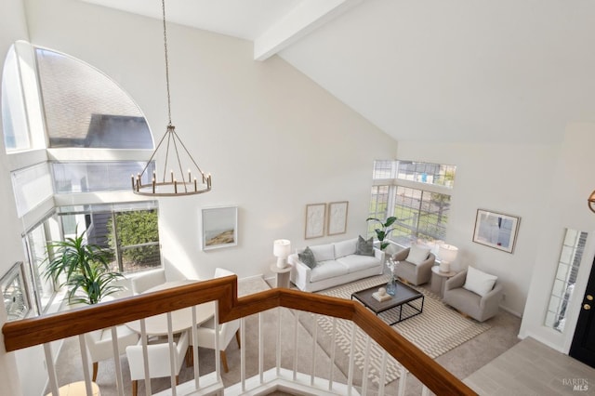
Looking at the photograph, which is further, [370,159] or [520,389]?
[370,159]

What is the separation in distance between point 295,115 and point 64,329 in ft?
17.7

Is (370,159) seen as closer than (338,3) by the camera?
No

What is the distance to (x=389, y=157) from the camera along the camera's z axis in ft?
24.8

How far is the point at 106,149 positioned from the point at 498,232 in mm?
7142

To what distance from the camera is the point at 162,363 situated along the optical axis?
10.00ft

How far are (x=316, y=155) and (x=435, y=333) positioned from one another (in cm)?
406

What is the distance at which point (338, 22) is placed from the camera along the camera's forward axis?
13.5 feet

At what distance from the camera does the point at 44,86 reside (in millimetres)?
4160

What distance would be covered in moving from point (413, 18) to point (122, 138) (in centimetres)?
455

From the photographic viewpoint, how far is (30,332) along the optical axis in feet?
4.06

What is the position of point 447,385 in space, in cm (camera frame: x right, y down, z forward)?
(64, 80, 125)

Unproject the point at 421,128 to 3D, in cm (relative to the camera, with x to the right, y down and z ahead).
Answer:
(267, -149, 630)

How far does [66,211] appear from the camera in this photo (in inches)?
178

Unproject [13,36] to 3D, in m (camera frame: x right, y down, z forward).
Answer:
(-3.28, -1.87, 3.38)

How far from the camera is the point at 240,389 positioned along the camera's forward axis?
1.93 m

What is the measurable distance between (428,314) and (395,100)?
405 cm

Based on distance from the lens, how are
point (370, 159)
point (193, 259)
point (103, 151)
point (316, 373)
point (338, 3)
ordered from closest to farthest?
point (338, 3) < point (316, 373) < point (103, 151) < point (193, 259) < point (370, 159)

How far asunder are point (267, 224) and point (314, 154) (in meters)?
1.86

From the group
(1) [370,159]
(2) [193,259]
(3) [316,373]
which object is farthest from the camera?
(1) [370,159]

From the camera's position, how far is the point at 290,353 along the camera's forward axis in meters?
4.19

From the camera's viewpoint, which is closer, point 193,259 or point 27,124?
point 27,124

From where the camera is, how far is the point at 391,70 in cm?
464
